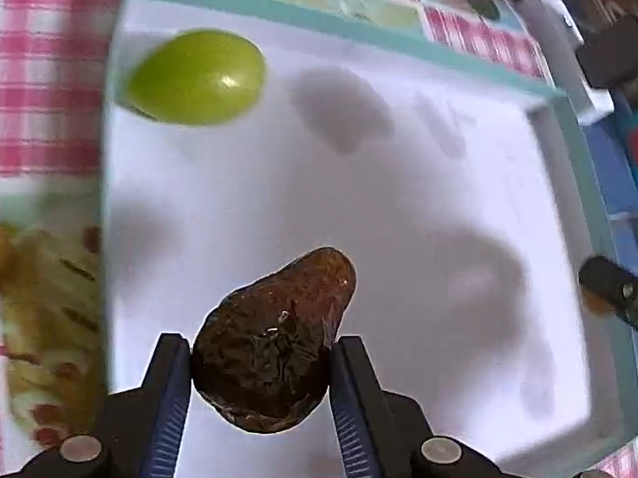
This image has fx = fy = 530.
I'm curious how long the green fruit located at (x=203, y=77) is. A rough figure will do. Approximately 5 centimeters
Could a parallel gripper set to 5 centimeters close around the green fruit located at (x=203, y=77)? Yep
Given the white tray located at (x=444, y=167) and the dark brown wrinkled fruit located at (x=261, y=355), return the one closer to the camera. The dark brown wrinkled fruit
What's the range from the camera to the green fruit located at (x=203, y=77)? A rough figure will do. Approximately 19 centimeters
